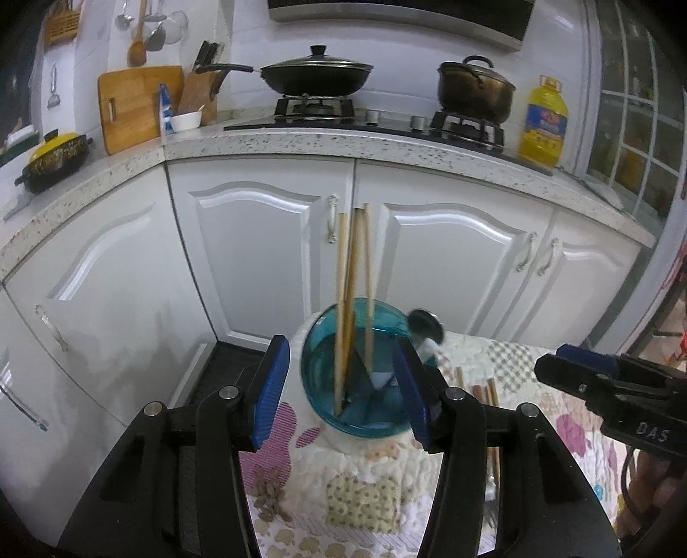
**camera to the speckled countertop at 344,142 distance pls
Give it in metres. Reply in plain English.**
Maybe 0.411 m.

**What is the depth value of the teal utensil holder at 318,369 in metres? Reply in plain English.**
Maybe 0.234 m.

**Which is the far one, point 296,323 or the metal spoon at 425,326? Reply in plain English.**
I'd go with point 296,323.

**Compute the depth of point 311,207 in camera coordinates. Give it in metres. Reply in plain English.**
Point 311,207 sits about 0.523 m away.

